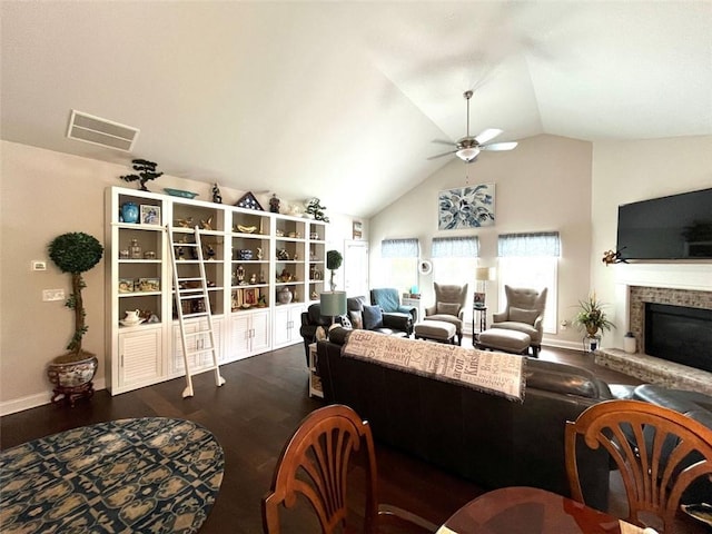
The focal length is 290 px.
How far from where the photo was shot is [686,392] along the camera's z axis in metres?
2.21

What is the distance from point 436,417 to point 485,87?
13.2 feet

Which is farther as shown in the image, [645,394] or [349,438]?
[645,394]

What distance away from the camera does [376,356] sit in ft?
7.13

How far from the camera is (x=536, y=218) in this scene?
17.9 feet

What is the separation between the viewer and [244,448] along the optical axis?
2.34 meters

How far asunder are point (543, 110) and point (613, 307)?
323cm

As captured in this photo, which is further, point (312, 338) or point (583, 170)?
point (583, 170)

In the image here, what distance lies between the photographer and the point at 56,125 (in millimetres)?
2811

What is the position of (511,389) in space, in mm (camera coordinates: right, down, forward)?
(882, 699, 1653)

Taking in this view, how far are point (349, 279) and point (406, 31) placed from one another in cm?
511

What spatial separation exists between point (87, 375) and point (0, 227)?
164 cm

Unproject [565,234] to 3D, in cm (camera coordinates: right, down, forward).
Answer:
(373, -58, 517)

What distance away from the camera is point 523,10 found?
2.48 m

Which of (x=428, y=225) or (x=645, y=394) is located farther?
(x=428, y=225)

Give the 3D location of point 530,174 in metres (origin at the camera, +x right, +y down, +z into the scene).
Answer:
(3.29, -1.76, 5.50)

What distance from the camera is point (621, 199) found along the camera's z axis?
14.4 feet

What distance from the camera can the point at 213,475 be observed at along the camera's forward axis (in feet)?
6.73

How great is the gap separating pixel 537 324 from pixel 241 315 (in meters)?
4.56

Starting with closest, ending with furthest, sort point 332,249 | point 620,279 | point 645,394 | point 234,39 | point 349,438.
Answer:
1. point 349,438
2. point 645,394
3. point 234,39
4. point 620,279
5. point 332,249

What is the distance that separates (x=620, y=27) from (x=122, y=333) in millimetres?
5445

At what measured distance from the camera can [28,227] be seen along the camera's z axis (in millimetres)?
2916

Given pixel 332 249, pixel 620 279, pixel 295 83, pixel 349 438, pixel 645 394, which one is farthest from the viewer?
pixel 332 249
